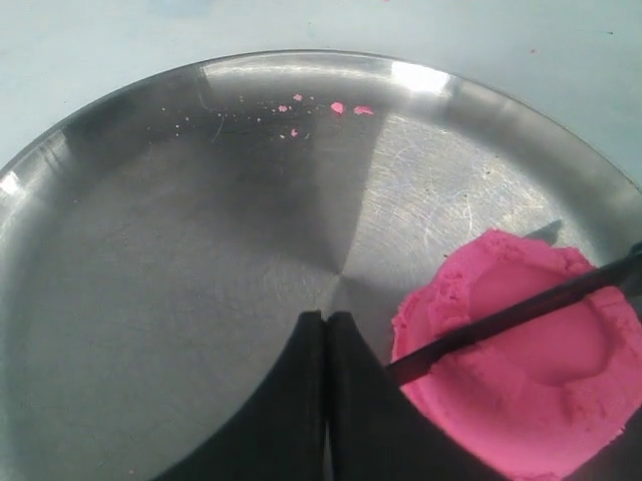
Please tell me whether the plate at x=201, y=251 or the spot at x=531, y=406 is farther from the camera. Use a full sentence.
Depth comparison of the plate at x=201, y=251 and the spot at x=531, y=406: the farther is the plate.

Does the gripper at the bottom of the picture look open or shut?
Closed, it seems

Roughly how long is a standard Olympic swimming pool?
50 metres

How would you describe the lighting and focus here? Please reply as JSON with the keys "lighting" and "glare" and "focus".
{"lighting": "bright, with soft shadows", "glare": "bright reflections on the metal rim", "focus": "mostly sharp"}

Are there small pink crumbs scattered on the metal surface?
Yes

